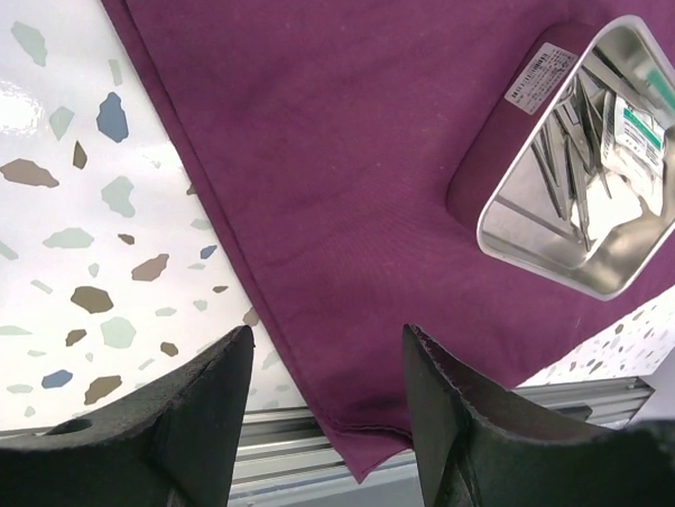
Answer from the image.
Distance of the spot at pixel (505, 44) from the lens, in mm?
261 millimetres.

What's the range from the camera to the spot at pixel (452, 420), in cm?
8.1 centimetres.

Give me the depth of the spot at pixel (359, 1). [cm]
21.5 centimetres.

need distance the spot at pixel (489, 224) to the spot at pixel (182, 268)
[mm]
227 millimetres.

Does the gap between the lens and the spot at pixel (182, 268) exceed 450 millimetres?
No.

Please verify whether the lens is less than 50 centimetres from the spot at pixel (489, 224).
Yes.

